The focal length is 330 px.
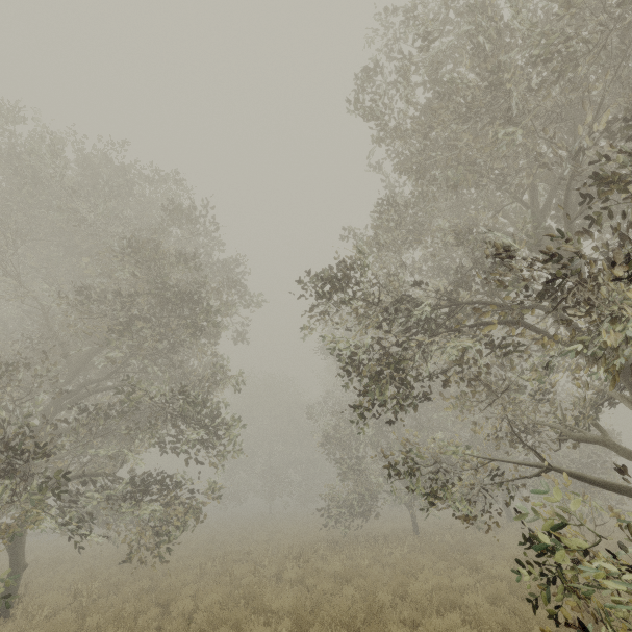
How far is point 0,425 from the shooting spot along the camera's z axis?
296 inches

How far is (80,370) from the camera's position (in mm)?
11912

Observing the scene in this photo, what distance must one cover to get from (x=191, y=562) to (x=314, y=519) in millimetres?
16539

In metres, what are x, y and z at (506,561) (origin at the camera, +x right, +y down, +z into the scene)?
(6.19, 8.00, 10.74)

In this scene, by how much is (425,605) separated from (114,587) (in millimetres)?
10182

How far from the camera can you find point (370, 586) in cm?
906

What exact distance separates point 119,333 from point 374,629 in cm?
907

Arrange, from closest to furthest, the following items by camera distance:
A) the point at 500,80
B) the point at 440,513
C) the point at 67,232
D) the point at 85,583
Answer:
the point at 500,80 < the point at 85,583 < the point at 67,232 < the point at 440,513

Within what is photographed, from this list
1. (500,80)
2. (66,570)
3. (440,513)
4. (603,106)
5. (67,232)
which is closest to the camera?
(500,80)

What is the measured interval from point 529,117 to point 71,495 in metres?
12.9

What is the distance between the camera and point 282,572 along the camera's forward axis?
12323 mm

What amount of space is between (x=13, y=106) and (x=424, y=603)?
60.5 feet

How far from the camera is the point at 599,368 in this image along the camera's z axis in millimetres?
3045

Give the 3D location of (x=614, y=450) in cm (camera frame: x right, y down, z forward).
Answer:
(477, 215, 528)

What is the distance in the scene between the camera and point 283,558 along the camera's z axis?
1318 cm

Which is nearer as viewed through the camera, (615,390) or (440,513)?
(615,390)

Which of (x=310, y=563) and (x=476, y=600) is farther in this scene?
(x=310, y=563)

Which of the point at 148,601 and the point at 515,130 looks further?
the point at 148,601

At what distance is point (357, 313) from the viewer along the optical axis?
568cm

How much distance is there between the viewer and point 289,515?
34462mm

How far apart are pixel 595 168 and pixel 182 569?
17.3m

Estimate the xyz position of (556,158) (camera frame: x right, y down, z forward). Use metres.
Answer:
(5.29, -3.46, 7.34)

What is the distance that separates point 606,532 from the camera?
15.8m
